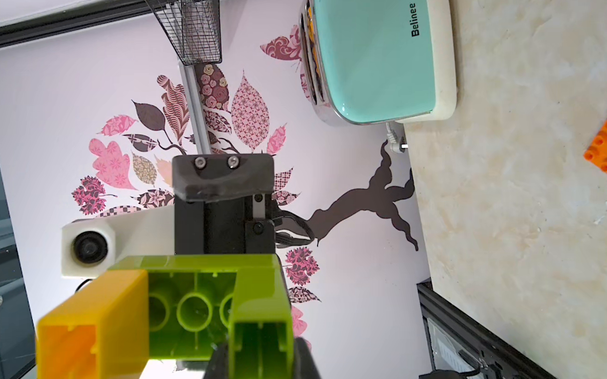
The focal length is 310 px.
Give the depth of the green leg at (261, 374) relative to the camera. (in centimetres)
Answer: around 7.3 centimetres
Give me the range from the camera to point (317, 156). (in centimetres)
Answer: around 75.0 centimetres
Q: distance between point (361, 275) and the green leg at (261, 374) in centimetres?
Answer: around 73.0 centimetres
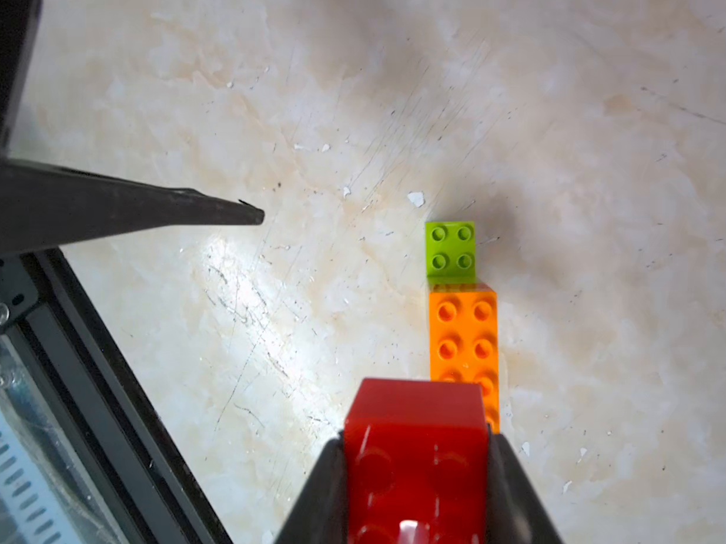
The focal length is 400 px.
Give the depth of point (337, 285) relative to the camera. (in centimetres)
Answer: around 31.6 centimetres
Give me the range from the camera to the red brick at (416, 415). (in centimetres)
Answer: around 9.3 centimetres
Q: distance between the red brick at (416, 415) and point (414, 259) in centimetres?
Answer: around 21.7 centimetres
